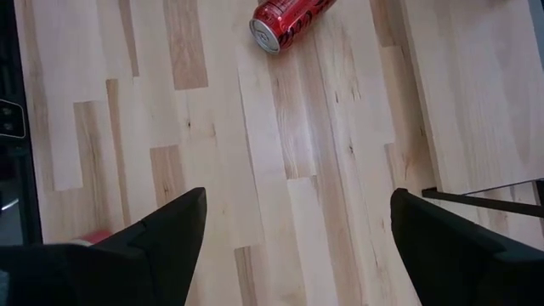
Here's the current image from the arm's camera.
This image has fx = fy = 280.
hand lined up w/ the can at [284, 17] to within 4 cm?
Nope.
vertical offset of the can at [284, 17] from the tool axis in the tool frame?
Move the gripper 9.5 cm up.
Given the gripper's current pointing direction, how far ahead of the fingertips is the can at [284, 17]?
That'd be 28.2 cm.
